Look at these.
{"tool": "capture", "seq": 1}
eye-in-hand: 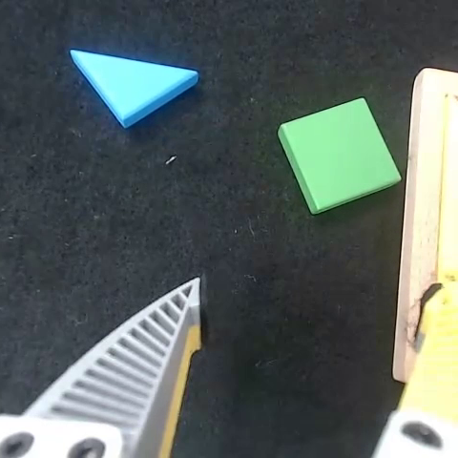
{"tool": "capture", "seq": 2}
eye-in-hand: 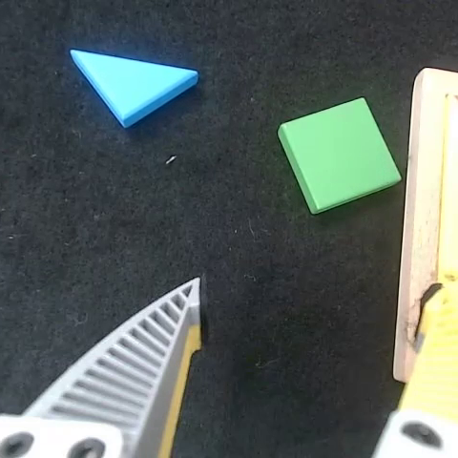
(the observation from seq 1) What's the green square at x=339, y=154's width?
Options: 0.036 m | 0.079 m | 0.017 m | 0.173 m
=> 0.036 m
